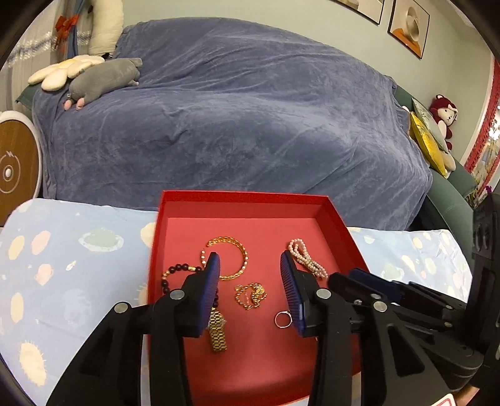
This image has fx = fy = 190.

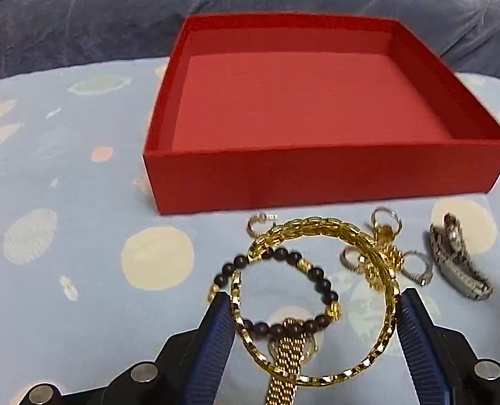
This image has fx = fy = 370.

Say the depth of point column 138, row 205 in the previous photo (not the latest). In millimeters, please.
The depth is 732mm.
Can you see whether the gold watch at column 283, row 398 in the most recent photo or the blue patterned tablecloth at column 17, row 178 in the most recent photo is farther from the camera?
The blue patterned tablecloth, I'd say.
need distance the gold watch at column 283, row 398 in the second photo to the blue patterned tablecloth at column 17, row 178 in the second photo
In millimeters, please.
I get 263mm.
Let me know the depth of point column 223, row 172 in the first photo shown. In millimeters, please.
The camera is 688mm from point column 223, row 172 in the first photo shown.
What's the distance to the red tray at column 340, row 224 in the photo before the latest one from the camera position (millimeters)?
About 253mm.
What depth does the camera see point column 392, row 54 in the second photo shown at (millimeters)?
Depth: 391mm.
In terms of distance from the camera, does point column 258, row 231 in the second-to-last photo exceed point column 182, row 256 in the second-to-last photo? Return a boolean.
true
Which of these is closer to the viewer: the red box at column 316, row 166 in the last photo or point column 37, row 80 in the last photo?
The closer one is the red box at column 316, row 166 in the last photo.
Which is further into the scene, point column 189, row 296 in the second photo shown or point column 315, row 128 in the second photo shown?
Point column 315, row 128 in the second photo shown is the more distant one.
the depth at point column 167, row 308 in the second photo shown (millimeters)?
It's 189mm away.
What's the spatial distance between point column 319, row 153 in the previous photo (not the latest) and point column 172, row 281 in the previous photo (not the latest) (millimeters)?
Just about 665mm.
